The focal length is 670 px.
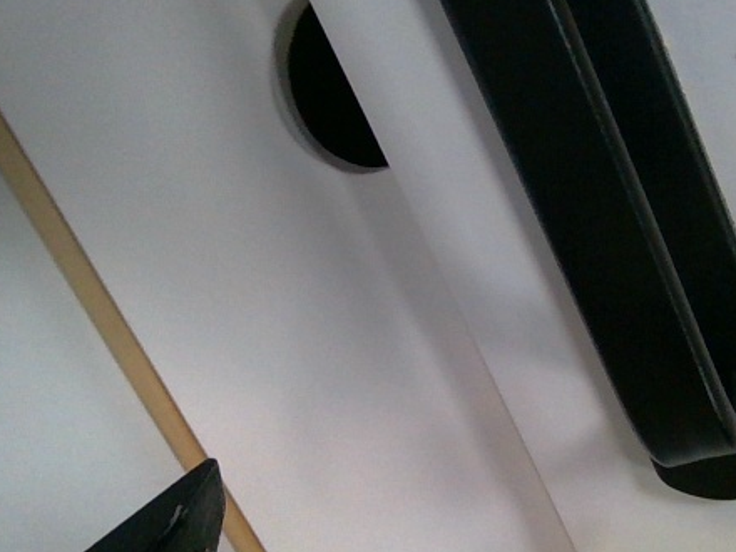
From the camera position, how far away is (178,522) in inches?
3.31

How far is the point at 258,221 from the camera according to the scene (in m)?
0.165

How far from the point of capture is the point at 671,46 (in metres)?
0.109

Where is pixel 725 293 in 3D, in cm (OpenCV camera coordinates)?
(5.9, 0.3, 10.6)

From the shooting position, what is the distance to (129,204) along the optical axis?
0.599ft

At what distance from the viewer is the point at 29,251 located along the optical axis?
200 millimetres

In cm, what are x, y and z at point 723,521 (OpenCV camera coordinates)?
(7.5, 5.2, 13.0)

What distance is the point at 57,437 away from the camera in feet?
0.609

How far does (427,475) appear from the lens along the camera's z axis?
0.165 m

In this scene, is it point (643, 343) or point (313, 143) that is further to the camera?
point (313, 143)

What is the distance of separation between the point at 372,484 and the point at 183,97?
0.107m

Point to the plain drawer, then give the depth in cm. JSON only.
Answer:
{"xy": [316, 340], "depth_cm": 16.8}

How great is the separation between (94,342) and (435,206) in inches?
4.78

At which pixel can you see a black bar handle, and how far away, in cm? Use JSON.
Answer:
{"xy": [616, 204], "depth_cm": 10.0}

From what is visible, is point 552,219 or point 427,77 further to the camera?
point 427,77

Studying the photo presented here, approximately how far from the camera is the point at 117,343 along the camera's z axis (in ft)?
0.665

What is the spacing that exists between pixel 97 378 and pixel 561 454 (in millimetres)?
135

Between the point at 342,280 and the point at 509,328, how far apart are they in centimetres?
4.3

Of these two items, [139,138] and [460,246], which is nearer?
[460,246]
